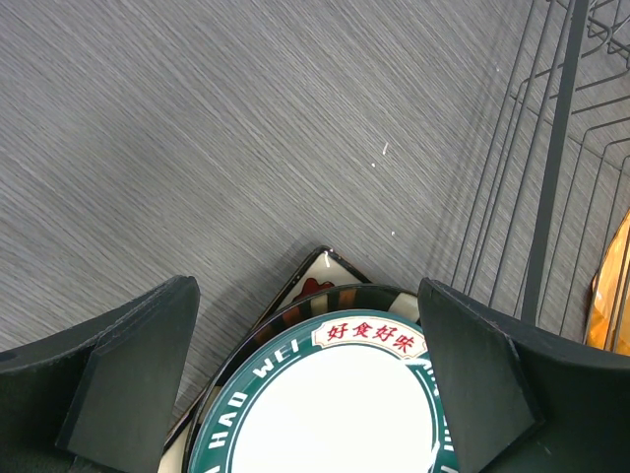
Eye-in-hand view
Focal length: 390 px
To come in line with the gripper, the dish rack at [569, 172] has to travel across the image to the left.
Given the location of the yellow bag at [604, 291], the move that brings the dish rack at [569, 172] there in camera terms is 4 centimeters to the right, 12 centimeters down and 1 centimeter forward.
